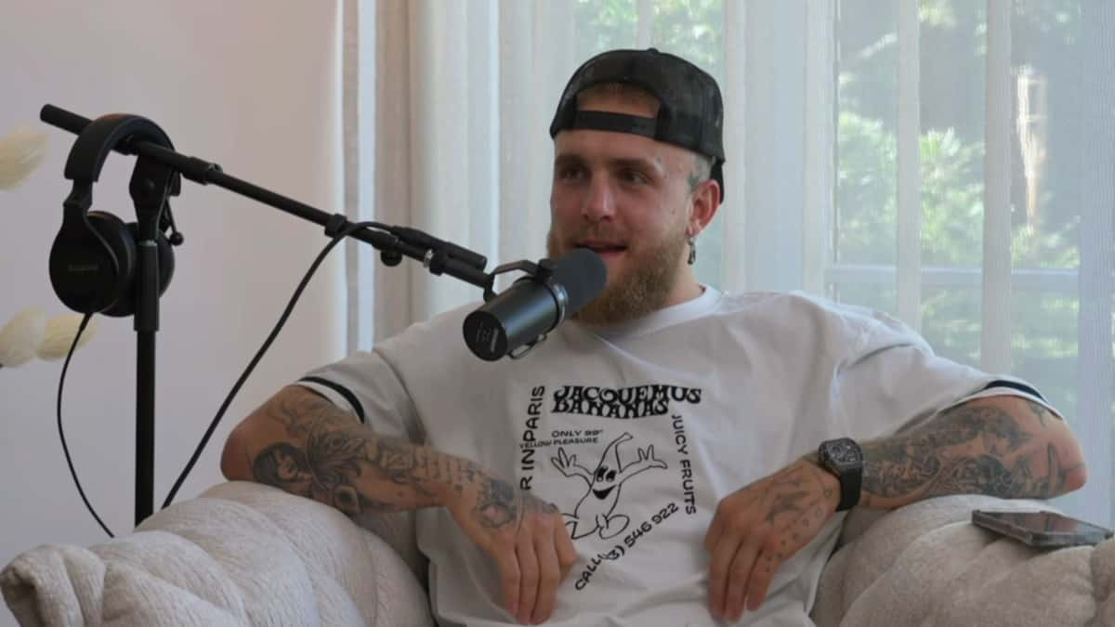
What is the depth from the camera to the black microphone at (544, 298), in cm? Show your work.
Edge pixels: (472, 353), (599, 255)
Actual span across the view ≈ 15.1 cm
Span in pixels = √((599 - 472)² + (353 - 255)²) = 160 px
Focal length ≈ 3650 px
Depth = focal length × actual span / span in pixels = 3650 × 15.1 / 160 = 344.5 cm
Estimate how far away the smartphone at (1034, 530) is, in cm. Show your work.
Edge pixels: (984, 531), (1114, 532)
Actual span across the view ≈ 12.0 cm
Span in pixels = √((1114 - 984)² + (532 - 531)²) = 130 px
Depth = focal length × actual span / span in pixels = 3650 × 12.0 / 130 = 336.9 cm
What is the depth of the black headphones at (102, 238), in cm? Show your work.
Edge pixels: (115, 113), (113, 317)
Actual span across the view ≈ 19.7 cm
Span in pixels = √((115 - 113)² + (317 - 113)²) = 204 px
Depth = focal length × actual span / span in pixels = 3650 × 19.7 / 204 = 352.5 cm
